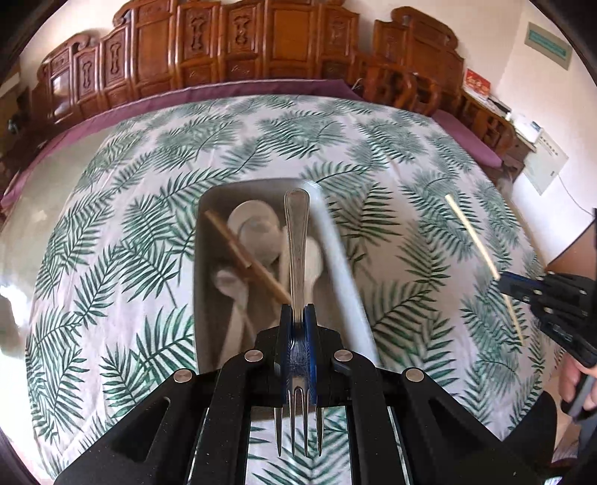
Is a grey tray visible? True or false? Answer: true
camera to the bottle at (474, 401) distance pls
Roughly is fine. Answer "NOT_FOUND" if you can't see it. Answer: NOT_FOUND
Where in the image can you see a wooden chopstick? Answer "NOT_FOUND" if you can't see it. Answer: (246, 257)
Quick one: depth of point (275, 289)? Roughly is fine. Answer: 20 centimetres
depth from camera for point (372, 288)
Roughly is fine. Answer: 23 centimetres
